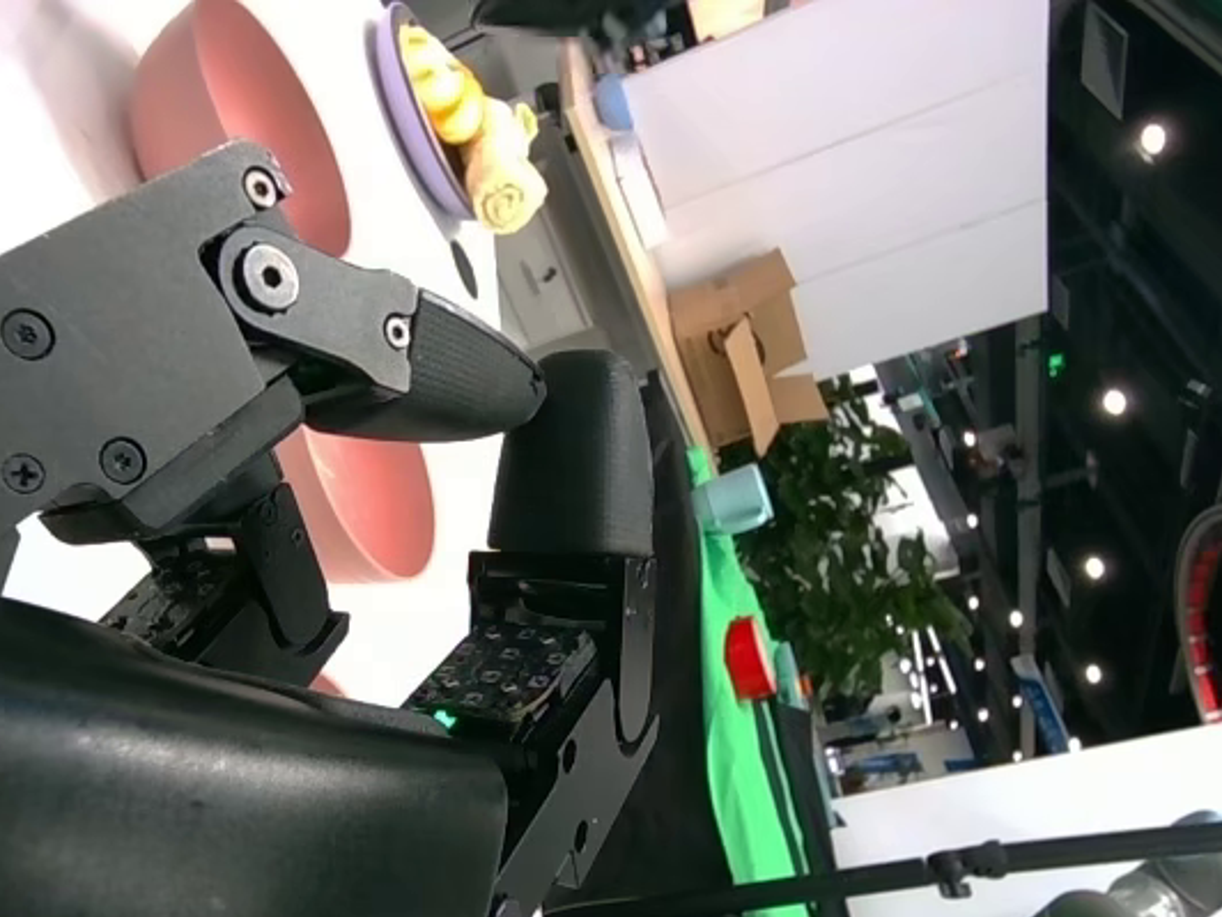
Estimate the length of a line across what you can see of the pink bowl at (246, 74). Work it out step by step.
Actual size ≈ 10.0 cm
Opposite edges: (138, 65), (332, 149)
Apparent size = sqrt((332 - 138)^2 + (149 - 65)^2) = 211 px
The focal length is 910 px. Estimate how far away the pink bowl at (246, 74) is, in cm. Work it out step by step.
Depth = focal length * actual size / apparent size = 910 * 10.0 / 211 = 43.1 cm
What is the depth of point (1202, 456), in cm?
336.5
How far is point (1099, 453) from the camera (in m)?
4.025
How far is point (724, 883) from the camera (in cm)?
93.7
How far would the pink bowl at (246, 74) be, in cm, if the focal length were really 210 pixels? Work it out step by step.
Depth = focal length * actual size / apparent size = 210 * 10.0 / 211 = 10.0 cm
